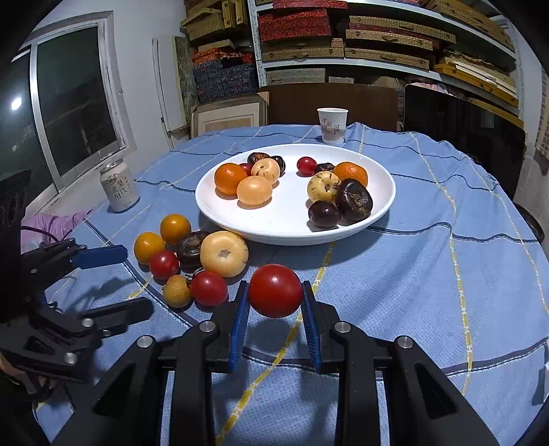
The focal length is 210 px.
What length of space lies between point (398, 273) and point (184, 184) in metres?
0.36

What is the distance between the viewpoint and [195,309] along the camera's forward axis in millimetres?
165

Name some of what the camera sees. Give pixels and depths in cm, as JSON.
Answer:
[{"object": "red tomato", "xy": [275, 290], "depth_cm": 10.4}, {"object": "drink can", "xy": [119, 190], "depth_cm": 30.0}, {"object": "paper cup", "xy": [332, 125], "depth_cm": 42.3}, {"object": "white plate", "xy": [384, 202], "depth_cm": 20.4}]

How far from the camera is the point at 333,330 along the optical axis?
3.04 inches

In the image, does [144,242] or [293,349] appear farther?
[144,242]

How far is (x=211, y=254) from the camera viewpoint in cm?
17.3

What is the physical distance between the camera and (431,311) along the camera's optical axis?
0.13 m

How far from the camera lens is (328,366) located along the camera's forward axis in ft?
0.21

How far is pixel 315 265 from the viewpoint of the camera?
19.1 cm

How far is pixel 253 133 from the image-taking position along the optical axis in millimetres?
579

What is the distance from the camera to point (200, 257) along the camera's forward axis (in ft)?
0.58

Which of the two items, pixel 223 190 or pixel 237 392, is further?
pixel 223 190

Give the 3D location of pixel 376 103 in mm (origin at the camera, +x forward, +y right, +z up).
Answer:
(975, 599, 774)

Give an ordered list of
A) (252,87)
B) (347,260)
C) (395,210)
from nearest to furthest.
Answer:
(347,260), (395,210), (252,87)

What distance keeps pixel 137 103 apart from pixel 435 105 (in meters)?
1.83

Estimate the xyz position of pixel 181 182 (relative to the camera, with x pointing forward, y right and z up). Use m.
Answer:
(0.371, -0.182, 0.100)

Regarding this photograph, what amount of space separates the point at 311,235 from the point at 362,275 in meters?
0.06

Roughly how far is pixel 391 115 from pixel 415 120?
161 mm
